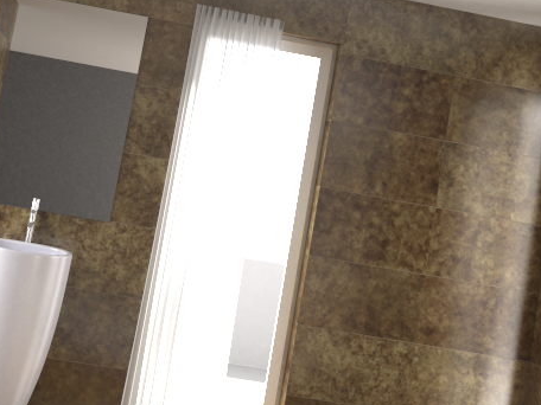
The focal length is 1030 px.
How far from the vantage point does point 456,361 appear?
5662 mm

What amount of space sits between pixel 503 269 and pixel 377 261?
2.26ft

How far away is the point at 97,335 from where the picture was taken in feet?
17.5

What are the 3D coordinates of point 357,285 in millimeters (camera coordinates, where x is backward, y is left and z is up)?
(-5544, -451, -421)

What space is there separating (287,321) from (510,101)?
1.69 m

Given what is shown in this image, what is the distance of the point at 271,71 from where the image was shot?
5358mm

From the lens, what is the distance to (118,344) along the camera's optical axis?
5.35 meters

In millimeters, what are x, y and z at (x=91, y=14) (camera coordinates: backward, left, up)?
(-5202, 925, 966)

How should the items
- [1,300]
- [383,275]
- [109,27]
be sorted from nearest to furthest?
[1,300] < [109,27] < [383,275]

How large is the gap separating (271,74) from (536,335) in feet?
6.46

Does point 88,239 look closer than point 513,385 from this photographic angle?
Yes

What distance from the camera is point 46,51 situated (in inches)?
204

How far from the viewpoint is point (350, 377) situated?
5568 millimetres

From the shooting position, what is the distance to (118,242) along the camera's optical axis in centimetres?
531

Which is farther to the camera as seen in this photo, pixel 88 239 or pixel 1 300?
pixel 88 239

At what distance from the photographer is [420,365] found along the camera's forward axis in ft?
18.5

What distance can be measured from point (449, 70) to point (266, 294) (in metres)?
3.07

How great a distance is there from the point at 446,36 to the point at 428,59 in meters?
0.17

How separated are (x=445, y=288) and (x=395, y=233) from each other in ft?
1.28

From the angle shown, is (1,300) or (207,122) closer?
(1,300)

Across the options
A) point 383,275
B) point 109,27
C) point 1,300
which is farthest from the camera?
point 383,275

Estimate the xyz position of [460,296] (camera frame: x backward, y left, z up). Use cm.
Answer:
(-565, -100, -48)

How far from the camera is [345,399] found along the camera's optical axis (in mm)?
5571
